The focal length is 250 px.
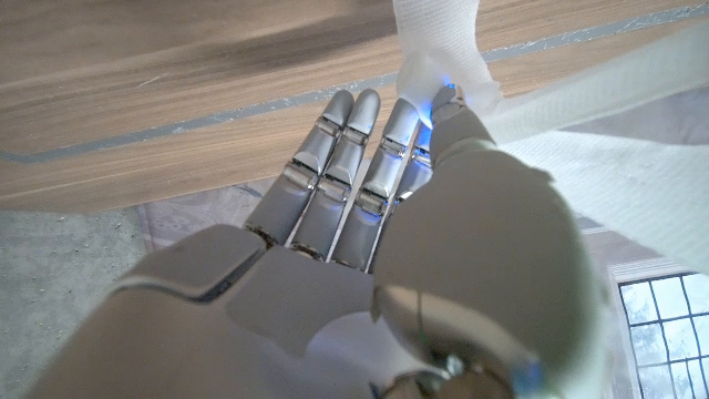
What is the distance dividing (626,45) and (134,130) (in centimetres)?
50.8

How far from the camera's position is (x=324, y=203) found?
10.5cm

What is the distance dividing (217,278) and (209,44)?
0.528 ft

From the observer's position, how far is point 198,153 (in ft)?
1.032

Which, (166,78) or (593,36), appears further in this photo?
(593,36)

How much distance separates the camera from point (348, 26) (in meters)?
0.165

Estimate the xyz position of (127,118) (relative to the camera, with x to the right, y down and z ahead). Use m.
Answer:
(-0.201, -0.073, 0.215)

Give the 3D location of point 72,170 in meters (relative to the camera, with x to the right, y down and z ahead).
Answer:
(-0.339, -0.041, 0.291)

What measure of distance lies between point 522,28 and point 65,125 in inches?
15.30

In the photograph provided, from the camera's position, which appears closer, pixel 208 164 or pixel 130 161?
pixel 130 161

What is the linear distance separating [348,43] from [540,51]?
0.194 m

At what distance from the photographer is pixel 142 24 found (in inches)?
5.36

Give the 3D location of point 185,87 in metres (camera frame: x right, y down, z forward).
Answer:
(-0.135, -0.087, 0.191)

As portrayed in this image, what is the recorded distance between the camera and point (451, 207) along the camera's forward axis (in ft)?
0.189

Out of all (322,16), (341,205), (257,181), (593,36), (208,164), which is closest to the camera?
(341,205)

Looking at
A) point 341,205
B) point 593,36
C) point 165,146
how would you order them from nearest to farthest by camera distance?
point 341,205
point 593,36
point 165,146

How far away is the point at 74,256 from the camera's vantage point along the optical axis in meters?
0.462

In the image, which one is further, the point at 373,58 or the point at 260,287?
the point at 373,58

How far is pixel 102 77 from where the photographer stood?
16.6 cm

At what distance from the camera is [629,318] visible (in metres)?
0.436

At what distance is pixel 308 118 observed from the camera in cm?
27.9

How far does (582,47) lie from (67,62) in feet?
1.374

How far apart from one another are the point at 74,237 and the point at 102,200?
12.7cm
